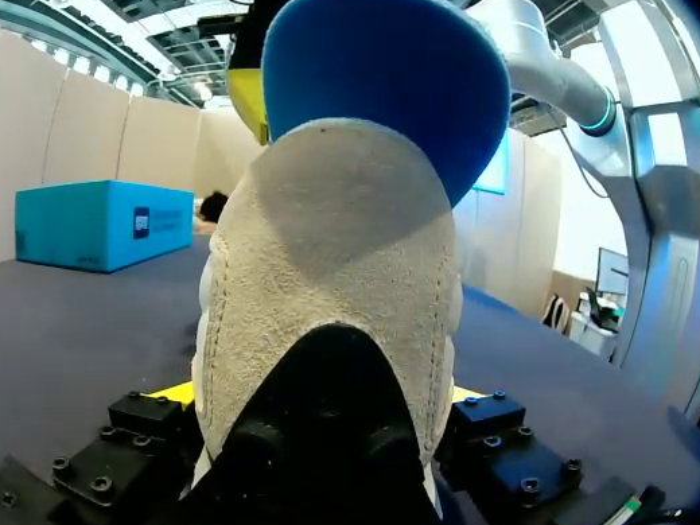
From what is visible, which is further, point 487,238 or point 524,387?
point 487,238

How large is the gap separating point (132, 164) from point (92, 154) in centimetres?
42.0

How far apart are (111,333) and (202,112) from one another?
295.5 cm

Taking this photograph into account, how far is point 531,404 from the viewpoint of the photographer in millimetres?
153

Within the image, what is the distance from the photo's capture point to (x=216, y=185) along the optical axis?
7.635ft

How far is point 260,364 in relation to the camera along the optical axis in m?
0.053

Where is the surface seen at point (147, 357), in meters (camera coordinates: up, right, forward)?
(-0.065, -0.138, 0.152)

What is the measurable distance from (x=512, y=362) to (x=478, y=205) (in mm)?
2150

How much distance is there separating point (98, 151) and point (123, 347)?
239.2 centimetres

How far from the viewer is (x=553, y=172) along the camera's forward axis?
2274mm

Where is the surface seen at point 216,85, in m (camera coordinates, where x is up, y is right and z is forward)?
(3.478, -2.473, 4.281)

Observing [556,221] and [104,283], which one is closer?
[104,283]

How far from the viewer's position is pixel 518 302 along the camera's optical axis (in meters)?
2.413

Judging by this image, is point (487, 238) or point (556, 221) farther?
point (556, 221)

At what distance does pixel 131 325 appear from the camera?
0.188 metres

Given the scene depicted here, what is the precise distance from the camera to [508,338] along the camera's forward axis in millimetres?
279

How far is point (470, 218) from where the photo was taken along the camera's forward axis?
210.6cm
